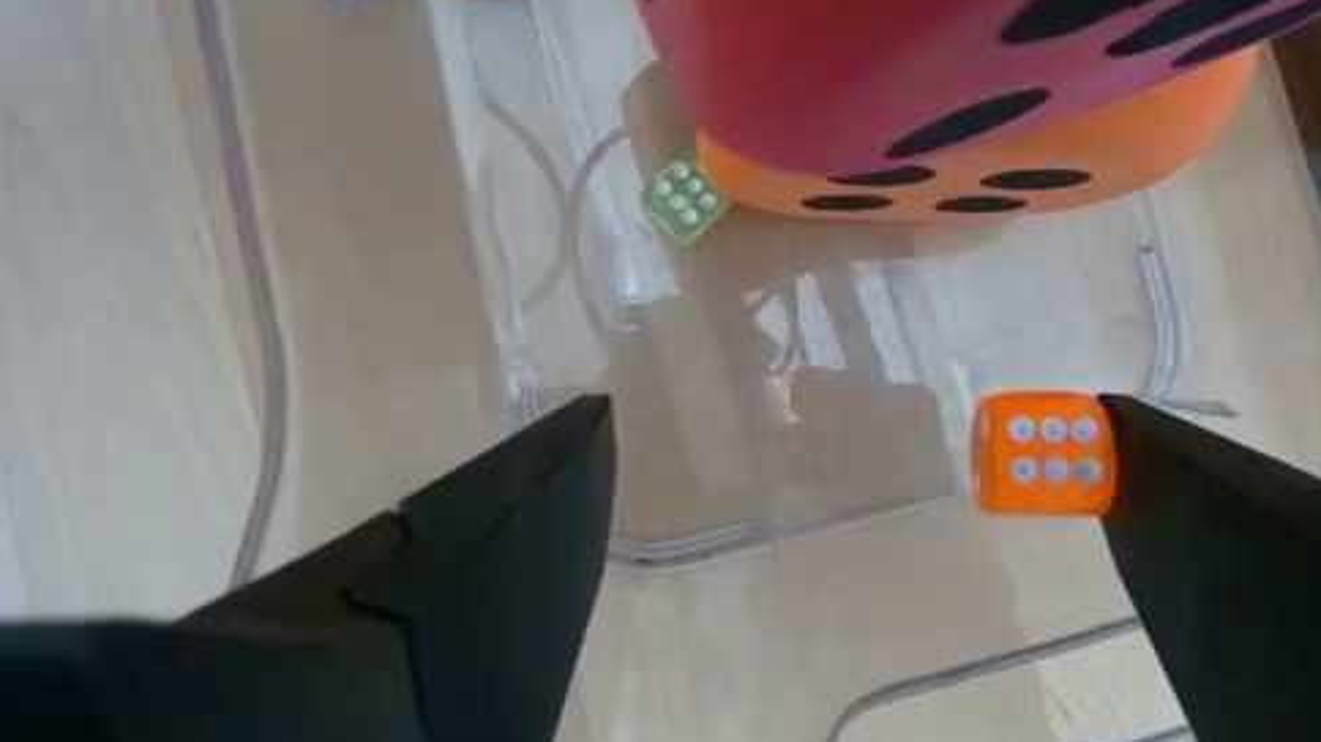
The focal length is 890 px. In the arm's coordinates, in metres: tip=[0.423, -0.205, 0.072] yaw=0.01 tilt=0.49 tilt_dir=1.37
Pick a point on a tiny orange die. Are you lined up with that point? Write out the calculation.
Tiny orange die: at (1041, 429)
Going straight down, the gripper lands at: (791, 415)
Gap right in the picture ≈ 0.017 m
Gap up in the picture ≈ 0.002 m
Picture right, in the arm's axes = (cos(yaw), sin(yaw)) = (cos(0.01), sin(0.01)) = (1.000, 0.010)
Picture up, in the arm's axes = (-sin(yaw), cos(yaw)) = (-0.010, 1.000)
Move = gap right · picture right + gap up · picture up = 0.017 · (1.000, 0.010) + 0.002 · (-0.010, 1.000) = (0.017, 0.002) m
Goal = tip + move = (0.423, -0.205) + (0.017, 0.002) = (0.440, -0.203) m
Distance to move = √(0.017² + 0.002²) = 0.017 m
Lined up (within 0.02 m)? 0.017 < 0.02, so yes
